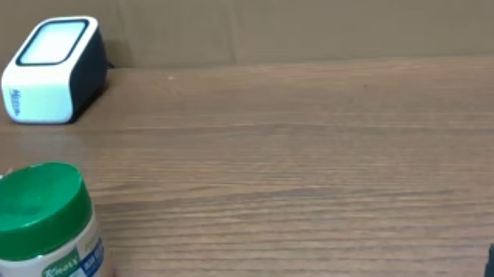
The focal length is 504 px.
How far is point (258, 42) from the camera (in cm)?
65.1
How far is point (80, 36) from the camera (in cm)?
60.0
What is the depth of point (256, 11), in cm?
63.3
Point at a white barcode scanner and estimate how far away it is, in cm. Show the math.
Location: (53, 67)
Edges: (5, 70), (107, 70)
Size in the image = 107 - 5 = 102 px
Real size ≈ 11.8 cm
Depth = focal length · real size / size in the image = 504 · 11.8 / 102 = 58.3 cm
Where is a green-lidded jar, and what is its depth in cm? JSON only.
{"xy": [38, 241], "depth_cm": 28.5}
